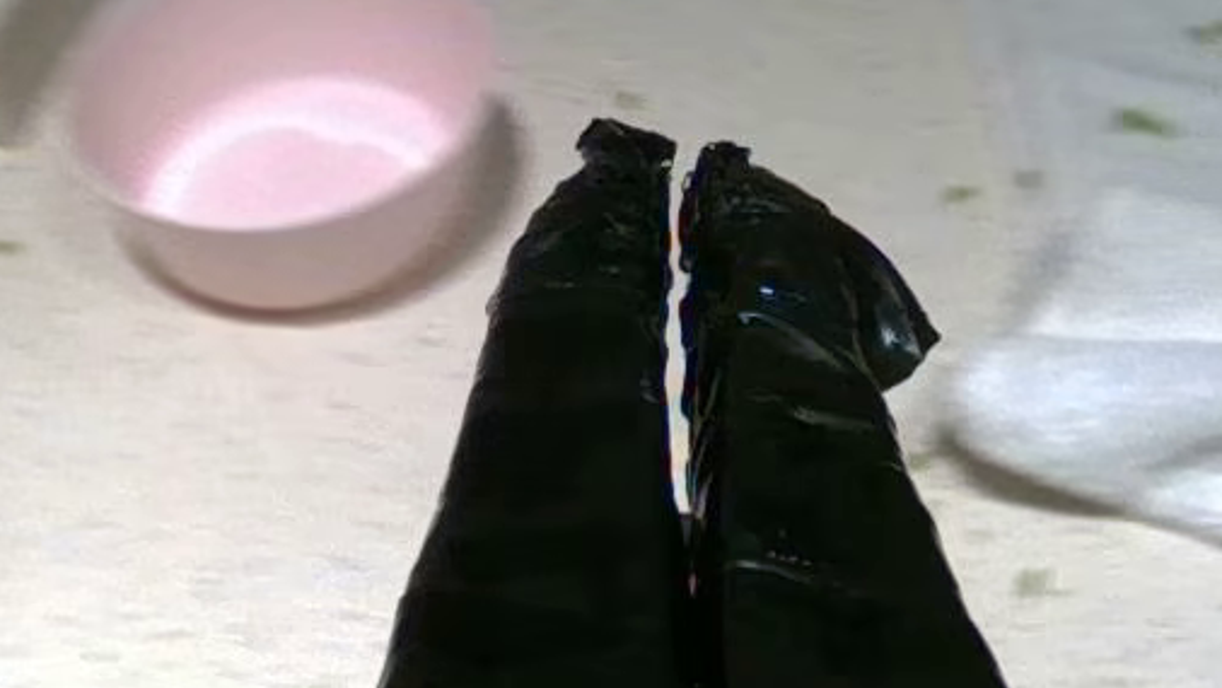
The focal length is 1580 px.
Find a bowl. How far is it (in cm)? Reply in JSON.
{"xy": [283, 83], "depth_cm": 48.3}
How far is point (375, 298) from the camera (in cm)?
43.1
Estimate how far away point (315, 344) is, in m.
0.422
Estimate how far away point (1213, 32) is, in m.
0.475
